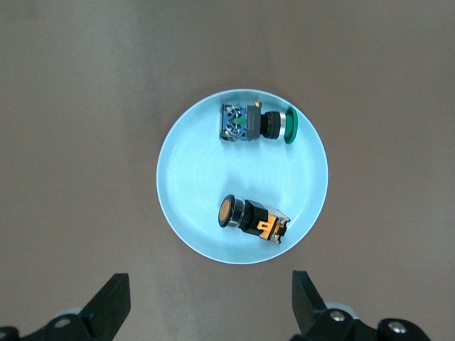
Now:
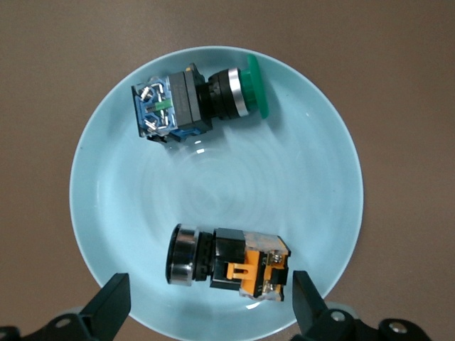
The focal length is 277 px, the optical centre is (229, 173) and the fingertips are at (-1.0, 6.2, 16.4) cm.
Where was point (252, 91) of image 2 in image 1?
[289, 129]
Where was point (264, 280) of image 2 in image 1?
[274, 232]
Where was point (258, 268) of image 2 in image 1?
[273, 226]
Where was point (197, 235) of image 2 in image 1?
[244, 203]
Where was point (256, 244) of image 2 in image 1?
[273, 213]
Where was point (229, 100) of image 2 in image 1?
[277, 130]
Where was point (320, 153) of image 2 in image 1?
[307, 169]
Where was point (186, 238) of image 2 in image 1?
[239, 204]
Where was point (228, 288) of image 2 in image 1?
[253, 234]
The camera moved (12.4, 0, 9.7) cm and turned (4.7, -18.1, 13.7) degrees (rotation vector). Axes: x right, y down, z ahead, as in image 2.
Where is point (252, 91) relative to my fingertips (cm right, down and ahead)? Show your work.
In image 1: (289, 129)
Lens distortion: small
With the camera's turn undone = (289, 129) rotated by (-4.7, 18.1, -13.7) degrees = (377, 122)
Shift in x = 377 - 252 = 125 px
Pixels from centre = 377 - 229 = 148 px
Depth = (focal length · move right - pixels from centre · move ahead) / shift = (277 · 12.4 - 148 · 9.7) / 125 = (3434.8 - 1435.6) / 125 = 1999.2 / 125 = 16.0 cm
Right of the camera = (x - centre x) · depth / focal length = (252 - 229) · 16.0 / 277 = 1.3 cm
Down from the camera = (y - centre y) · depth / focal length = (91 - 173) · 16.0 / 277 = -4.7 cm
Offset = (right, down, depth) - fingertips = (1.3, -4.7, 16.0) - (-1.0, 6.2, 16.4) = (2.3, -10.9, -0.4) cm
If I closed now, would that point be between the fingertips? no
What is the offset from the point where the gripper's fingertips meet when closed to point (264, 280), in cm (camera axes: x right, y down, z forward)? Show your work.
In image 1: (274, 232)
Lens distortion: small
With the camera's turn undone = (274, 232) rotated by (-4.7, 18.1, -13.7) degrees = (392, 239)
Shift in x = 392 - 264 = 128 px
Pixels from centre = 392 - 229 = 163 px
Depth = (focal length · move right - pixels from centre · move ahead) / shift = (277 · 12.4 - 163 · 9.7) / 128 = (3434.8 - 1581.1) / 128 = 1853.7 / 128 = 14.5 cm
Right of the camera = (x - centre x) · depth / focal length = (264 - 229) · 14.5 / 277 = 1.8 cm
Down from the camera = (y - centre y) · depth / focal length = (280 - 173) · 14.5 / 277 = 5.6 cm
Offset = (right, down, depth) - fingertips = (1.8, 5.6, 14.5) - (-1.0, 6.2, 16.4) = (2.8, -0.6, -1.9) cm
If I closed now, would that point be between the fingertips? maybe
